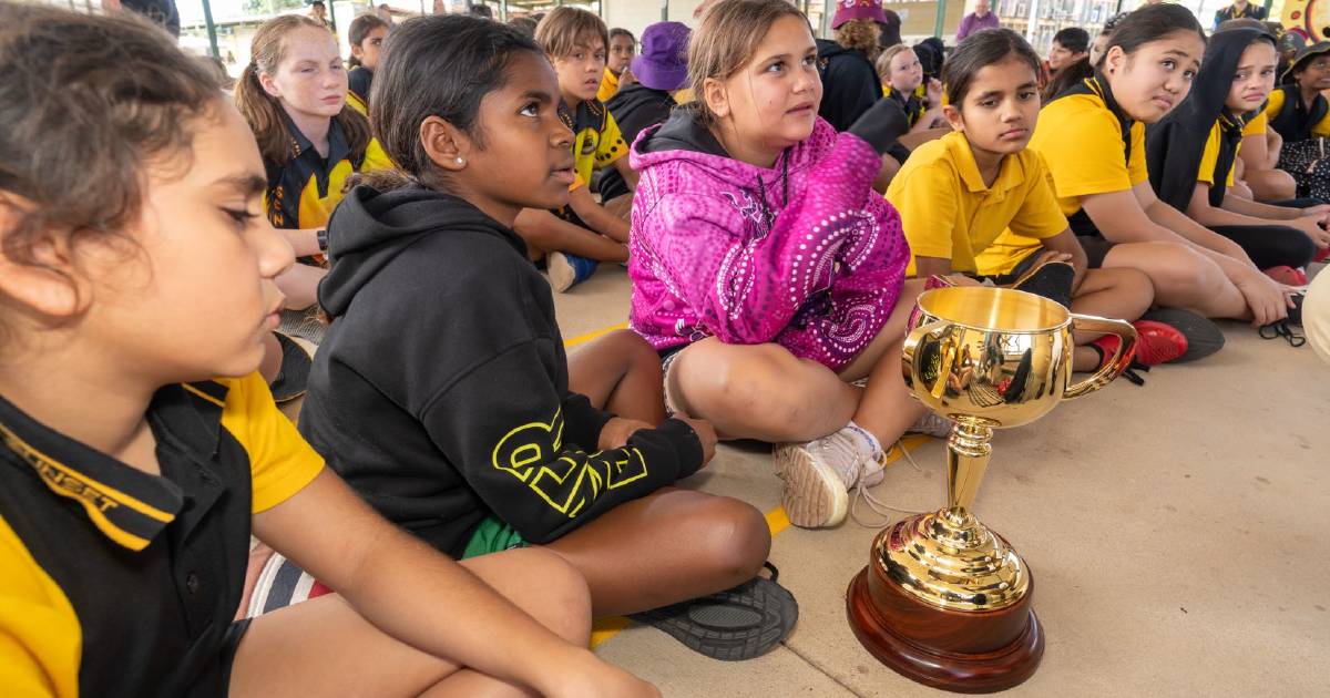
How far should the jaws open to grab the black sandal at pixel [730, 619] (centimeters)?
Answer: 8.4
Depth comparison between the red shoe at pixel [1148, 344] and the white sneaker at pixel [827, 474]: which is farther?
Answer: red shoe
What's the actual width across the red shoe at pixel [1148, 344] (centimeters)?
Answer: 8.6
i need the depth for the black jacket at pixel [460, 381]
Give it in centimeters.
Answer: 90.5
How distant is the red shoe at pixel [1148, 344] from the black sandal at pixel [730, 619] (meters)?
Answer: 1.198
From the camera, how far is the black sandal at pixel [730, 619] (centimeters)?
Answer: 109.8
